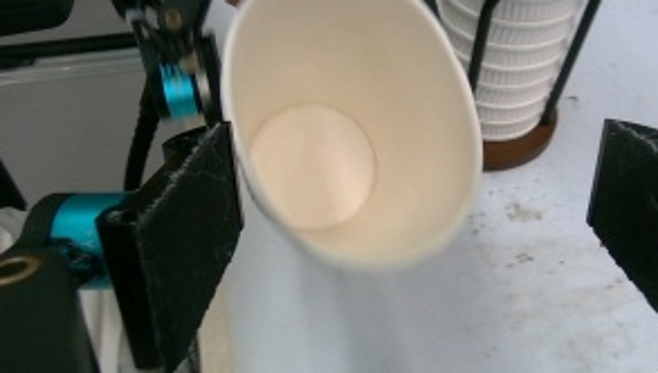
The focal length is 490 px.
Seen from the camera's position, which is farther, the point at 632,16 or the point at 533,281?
the point at 632,16

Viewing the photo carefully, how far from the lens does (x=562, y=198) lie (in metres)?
0.282

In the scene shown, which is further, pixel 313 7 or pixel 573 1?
pixel 573 1

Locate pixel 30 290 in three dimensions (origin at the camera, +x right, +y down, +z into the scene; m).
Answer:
(-0.038, 0.013, 0.066)

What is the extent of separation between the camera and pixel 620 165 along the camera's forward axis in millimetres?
95

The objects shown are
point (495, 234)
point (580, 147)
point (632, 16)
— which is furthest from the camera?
point (632, 16)

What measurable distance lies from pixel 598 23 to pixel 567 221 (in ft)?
0.713

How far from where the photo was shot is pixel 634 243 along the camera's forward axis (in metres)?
0.091

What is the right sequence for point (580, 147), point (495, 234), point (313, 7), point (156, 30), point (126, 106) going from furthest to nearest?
1. point (126, 106)
2. point (580, 147)
3. point (495, 234)
4. point (156, 30)
5. point (313, 7)

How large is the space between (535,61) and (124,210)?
238mm

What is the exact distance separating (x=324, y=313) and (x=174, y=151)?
0.561 feet

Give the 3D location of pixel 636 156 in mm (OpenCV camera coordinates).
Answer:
(60, -6, 90)

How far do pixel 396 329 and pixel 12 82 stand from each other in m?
1.455

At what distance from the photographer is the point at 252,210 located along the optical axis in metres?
0.294

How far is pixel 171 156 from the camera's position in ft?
0.314

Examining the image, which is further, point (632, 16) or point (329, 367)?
point (632, 16)

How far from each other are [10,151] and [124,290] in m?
1.339

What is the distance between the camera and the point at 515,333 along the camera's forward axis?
0.772 feet

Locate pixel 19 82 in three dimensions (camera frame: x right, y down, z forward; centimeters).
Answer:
(-81.3, -27.7, 135.9)

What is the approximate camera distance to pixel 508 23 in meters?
0.234

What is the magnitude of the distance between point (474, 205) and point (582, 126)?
0.107 m

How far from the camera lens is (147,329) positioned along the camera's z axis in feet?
0.255

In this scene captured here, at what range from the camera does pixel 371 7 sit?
14.5 cm
